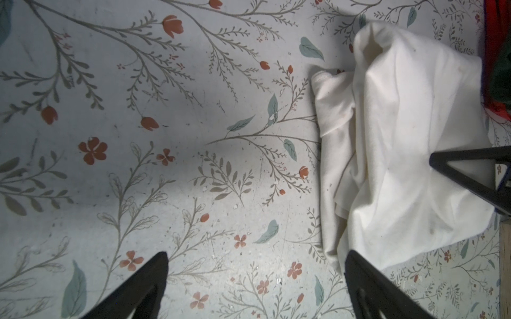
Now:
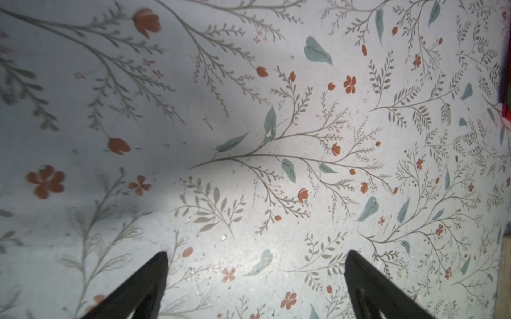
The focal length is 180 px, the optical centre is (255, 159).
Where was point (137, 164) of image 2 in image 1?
[163, 139]
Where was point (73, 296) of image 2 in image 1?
[110, 249]
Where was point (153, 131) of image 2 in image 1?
[177, 112]
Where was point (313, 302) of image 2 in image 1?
[318, 274]
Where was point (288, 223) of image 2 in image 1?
[292, 197]
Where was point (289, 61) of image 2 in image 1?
[287, 57]
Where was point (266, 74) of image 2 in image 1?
[268, 67]
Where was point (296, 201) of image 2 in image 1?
[298, 177]
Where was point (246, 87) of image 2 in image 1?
[251, 77]
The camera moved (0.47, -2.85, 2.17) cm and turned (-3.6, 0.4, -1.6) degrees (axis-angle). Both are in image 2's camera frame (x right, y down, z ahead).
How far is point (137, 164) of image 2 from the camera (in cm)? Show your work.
In image 1: (163, 139)
Lens distortion: small
With the camera's turn undone = (163, 139) rotated by (3.6, -0.4, 1.6) degrees = (161, 125)
Shift in y = 125 − 164 = -39 px
Pixels from centre = 125 − 159 = -34 px
Depth = (focal length × move down − pixels from centre × move ahead) ÷ shift = (180 × (-2.85) − (-34) × 2.17) ÷ (-39) = (-513 − (-73.78)) ÷ (-39) = -439.22 ÷ (-39) = 11.3 cm
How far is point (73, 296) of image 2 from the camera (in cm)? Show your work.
In image 1: (110, 249)
Lens distortion: small, but non-square pixels can throw off triangulation
Depth ≈ 10.9 cm
